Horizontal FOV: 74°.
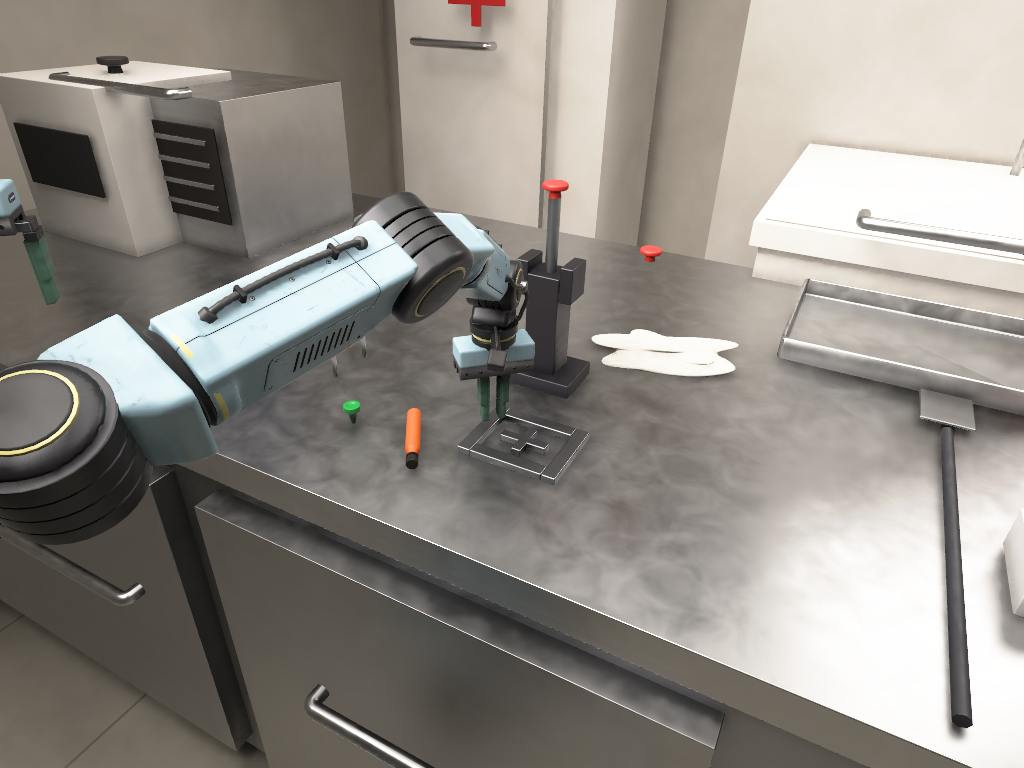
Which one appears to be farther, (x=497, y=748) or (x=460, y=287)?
(x=497, y=748)

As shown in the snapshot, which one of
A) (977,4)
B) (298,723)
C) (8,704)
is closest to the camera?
(298,723)

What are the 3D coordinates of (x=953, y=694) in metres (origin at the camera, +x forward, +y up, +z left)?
(0.667, -0.306, -0.435)

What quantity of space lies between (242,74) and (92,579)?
1357mm

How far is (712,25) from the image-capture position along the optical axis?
293.9 cm

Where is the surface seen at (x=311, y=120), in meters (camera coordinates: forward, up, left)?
(1.714, 0.668, 0.508)

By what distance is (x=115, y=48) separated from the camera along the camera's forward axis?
8.043 ft

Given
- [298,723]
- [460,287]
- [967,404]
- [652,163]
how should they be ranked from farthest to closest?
[652,163] > [298,723] > [967,404] > [460,287]

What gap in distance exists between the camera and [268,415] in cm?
107.6

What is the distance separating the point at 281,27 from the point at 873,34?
2.440m

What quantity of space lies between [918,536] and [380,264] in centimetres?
76.6

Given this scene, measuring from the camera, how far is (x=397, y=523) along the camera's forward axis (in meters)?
0.872

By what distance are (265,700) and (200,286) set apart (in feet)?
2.866

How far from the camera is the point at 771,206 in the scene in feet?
5.411

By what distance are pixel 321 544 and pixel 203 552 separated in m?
0.364

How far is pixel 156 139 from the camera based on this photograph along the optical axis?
5.249 feet

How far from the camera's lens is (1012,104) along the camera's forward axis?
6.593ft

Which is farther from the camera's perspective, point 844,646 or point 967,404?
point 967,404

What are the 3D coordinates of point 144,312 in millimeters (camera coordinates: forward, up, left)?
(1384, 146, 752)

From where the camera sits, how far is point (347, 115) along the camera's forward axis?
141.64 inches

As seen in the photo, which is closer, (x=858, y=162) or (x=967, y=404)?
(x=967, y=404)

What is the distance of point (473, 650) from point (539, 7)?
2.377 m

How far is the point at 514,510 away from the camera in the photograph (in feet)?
2.949
